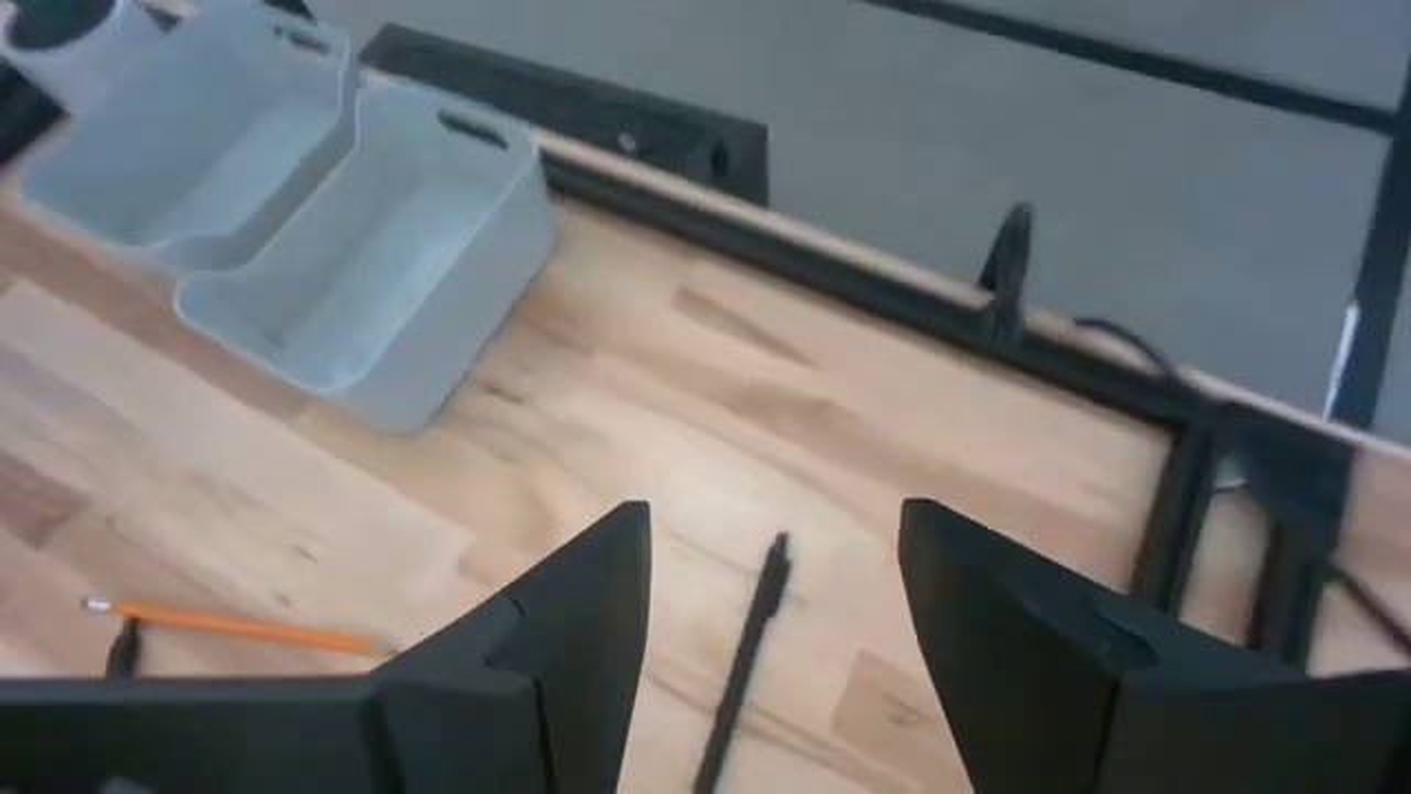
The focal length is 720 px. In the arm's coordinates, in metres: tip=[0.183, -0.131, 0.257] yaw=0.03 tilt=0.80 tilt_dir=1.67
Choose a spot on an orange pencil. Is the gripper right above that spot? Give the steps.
Orange pencil: pixel (148, 614)
Where the gripper would land: (769, 668)
Error right in the picture ~ -0.346 m
Error up in the picture ~ 0.029 m
Picture right, in the arm's axes = (cos(yaw), sin(yaw)) = (cos(0.03), sin(0.03)) = (1.000, 0.030)
Picture up, in the arm's axes = (-sin(yaw), cos(yaw)) = (-0.030, 1.000)
Move = error right * picture right + error up * picture up = -0.346 * (1.000, 0.030) + 0.029 * (-0.030, 1.000) = (-0.347, 0.019) m
Goal = tip + move = (0.183, -0.131) + (-0.347, 0.019) = (-0.164, -0.112) m
Distance to move = sqrt((-0.347)**2 + 0.019**2) = 0.348 m
Lined up (within 0.02 m)? 0.348 >= 0.02, so no
